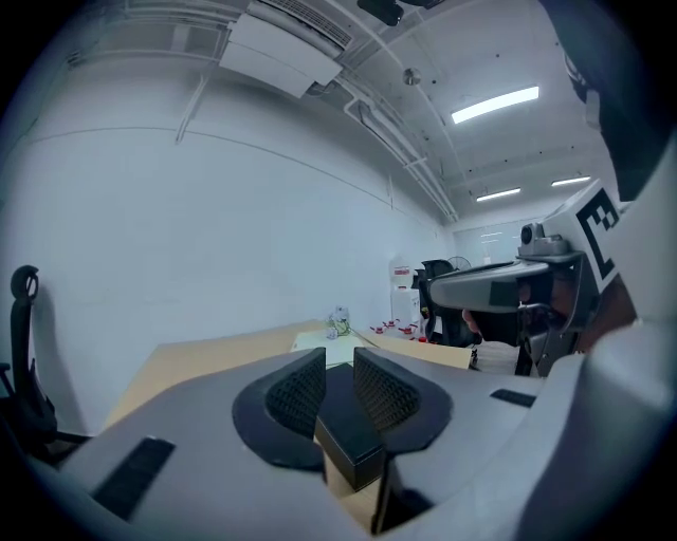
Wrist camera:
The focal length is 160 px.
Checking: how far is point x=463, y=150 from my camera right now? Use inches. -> 97
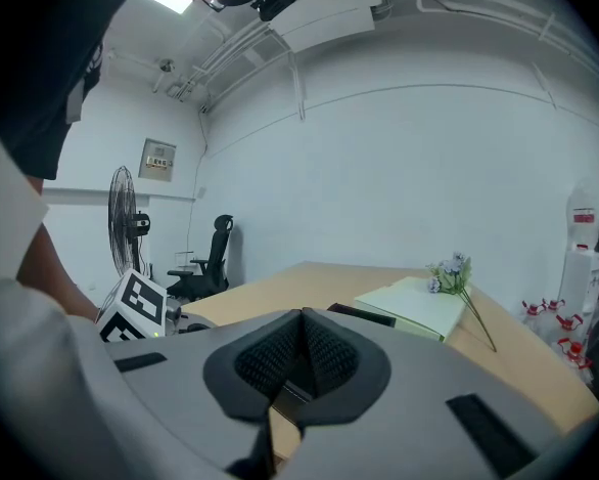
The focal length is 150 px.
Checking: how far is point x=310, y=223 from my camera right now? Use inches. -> 48
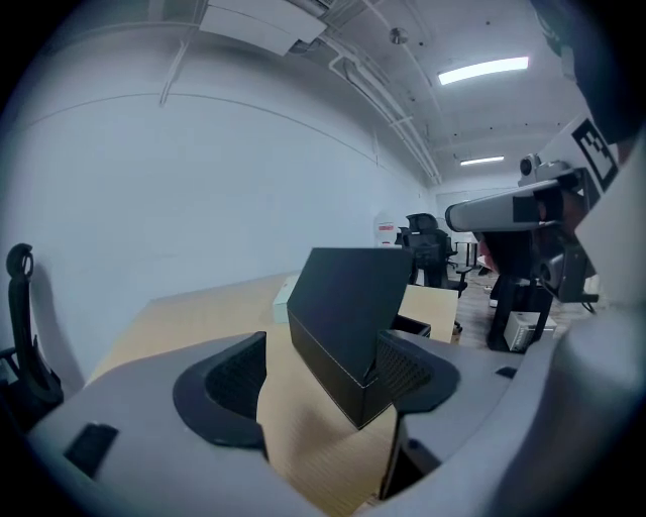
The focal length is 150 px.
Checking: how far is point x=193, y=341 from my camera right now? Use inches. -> 11
